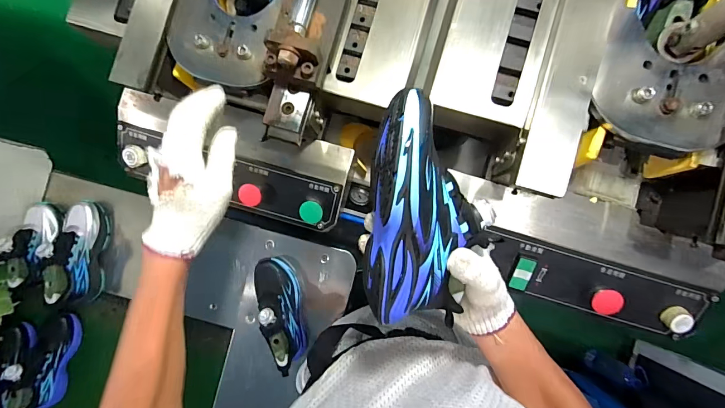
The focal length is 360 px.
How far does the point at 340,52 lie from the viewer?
1.730ft

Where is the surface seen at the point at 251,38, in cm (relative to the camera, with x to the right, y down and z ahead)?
(-16.1, -24.0, 51.9)

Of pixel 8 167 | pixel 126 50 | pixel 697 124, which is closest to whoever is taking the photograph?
pixel 697 124

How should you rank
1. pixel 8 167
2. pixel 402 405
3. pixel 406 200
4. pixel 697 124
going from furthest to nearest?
pixel 8 167, pixel 697 124, pixel 402 405, pixel 406 200

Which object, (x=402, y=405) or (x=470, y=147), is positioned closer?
(x=402, y=405)

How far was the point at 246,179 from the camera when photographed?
0.615 meters

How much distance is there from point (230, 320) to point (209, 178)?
0.547 meters

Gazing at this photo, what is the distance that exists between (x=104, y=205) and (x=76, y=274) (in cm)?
16.0

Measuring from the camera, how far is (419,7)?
525 mm

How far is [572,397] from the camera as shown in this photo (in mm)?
394

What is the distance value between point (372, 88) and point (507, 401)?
41.8 cm

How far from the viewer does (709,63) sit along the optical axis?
427 millimetres

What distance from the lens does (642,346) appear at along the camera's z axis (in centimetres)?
137.8

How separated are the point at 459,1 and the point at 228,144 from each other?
1.120ft

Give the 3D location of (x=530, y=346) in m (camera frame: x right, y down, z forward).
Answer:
(0.192, 0.163, 0.408)

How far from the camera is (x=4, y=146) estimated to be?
73.9 centimetres

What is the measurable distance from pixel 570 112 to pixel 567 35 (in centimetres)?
9.5

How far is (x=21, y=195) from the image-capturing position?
79.8cm

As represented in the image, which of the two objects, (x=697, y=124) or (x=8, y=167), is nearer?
(x=697, y=124)

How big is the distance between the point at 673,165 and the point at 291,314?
2.247 ft

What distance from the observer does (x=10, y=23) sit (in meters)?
1.655

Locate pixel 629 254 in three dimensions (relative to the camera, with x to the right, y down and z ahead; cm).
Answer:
(38.9, 7.3, 52.0)

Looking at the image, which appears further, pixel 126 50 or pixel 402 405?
pixel 126 50
